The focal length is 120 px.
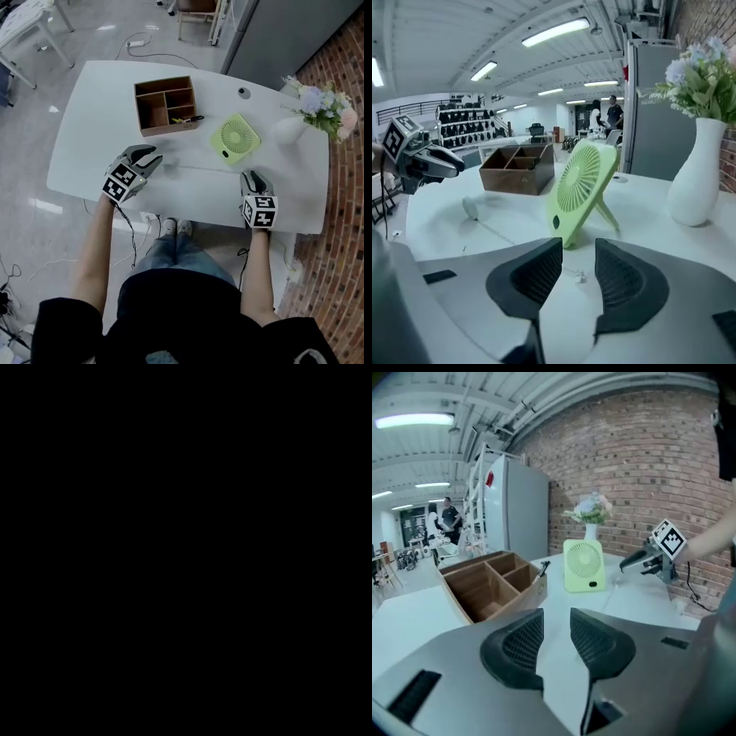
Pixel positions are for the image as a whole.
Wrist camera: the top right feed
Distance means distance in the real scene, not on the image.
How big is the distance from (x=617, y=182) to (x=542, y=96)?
190.42 inches

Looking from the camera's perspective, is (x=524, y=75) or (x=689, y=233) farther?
(x=524, y=75)

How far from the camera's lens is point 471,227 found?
0.792 feet

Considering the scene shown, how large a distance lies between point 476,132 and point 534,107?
7.225ft

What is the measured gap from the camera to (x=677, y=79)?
0.324 feet

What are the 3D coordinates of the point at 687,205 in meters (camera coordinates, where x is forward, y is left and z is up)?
(0.148, -0.238, -0.047)

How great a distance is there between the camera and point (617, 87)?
3232 mm

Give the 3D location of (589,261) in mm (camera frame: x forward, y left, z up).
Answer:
(154, -46, -113)

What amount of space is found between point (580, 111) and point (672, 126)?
13.864ft

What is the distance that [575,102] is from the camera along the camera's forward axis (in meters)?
3.98

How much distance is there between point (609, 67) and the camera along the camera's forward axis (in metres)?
2.54

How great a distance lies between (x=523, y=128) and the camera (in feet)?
14.86

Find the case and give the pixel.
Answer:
(469,208)

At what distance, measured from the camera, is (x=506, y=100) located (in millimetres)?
4228

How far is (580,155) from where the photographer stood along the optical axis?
21.2 centimetres

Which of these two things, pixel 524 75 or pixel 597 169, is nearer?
pixel 597 169

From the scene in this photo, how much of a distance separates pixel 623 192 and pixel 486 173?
404 millimetres

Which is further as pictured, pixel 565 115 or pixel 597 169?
pixel 565 115
